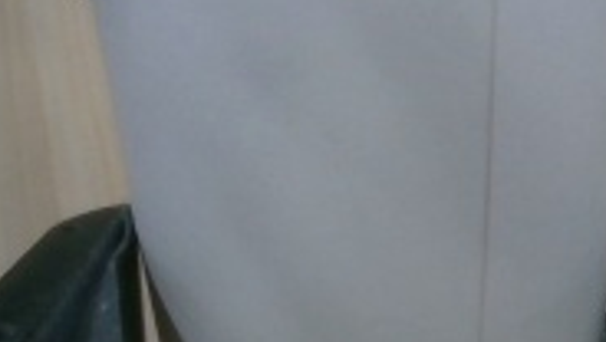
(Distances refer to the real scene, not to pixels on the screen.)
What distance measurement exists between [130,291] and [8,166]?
0.153 metres

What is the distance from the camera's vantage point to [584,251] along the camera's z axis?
67 mm

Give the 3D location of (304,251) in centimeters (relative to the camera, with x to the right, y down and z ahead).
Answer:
(0.0, 0.7, 6.1)

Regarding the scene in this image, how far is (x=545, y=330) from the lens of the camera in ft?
0.241

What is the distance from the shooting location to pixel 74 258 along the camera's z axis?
7.3 centimetres

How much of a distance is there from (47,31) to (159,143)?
20.4cm

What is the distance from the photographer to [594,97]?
0.067m

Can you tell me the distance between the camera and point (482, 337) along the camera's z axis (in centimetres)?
7.0

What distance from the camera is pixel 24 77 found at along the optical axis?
0.784 ft

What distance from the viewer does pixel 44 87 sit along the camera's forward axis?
0.236 m

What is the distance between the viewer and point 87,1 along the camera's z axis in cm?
26.6

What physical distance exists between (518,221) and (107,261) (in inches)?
1.63

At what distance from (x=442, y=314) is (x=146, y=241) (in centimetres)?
3.0

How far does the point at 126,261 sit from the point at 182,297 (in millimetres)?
11

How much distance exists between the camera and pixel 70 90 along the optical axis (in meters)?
0.235

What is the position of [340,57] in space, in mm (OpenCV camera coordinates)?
(3, -9, 55)

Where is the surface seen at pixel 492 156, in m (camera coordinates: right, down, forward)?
(0.015, -0.001, 0.058)

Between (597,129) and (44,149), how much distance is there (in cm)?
18.3
